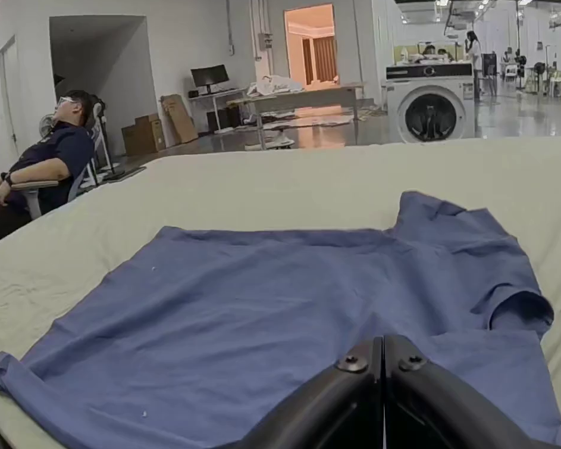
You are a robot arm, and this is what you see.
Prompt: depth from camera for the spot at 365,10
I need it in cm. A rough figure will do.
Response: About 586 cm

Prompt: depth from camera for the spot at 256,382
I need it in cm. A rough figure will do.
Response: About 32 cm

Prompt: depth from camera for the spot at 235,233
I need it in cm. A rough figure will do.
Response: About 62 cm

Prompt: depth from camera for the spot at 175,267
I need it in cm. A rough figure will do.
Response: About 56 cm

Prompt: depth from camera for the spot at 258,29
I need it in cm. A rough figure will do.
Response: About 646 cm

Prompt: depth from camera for the spot at 104,312
I need it in cm. A rough figure will do.
Response: About 47 cm

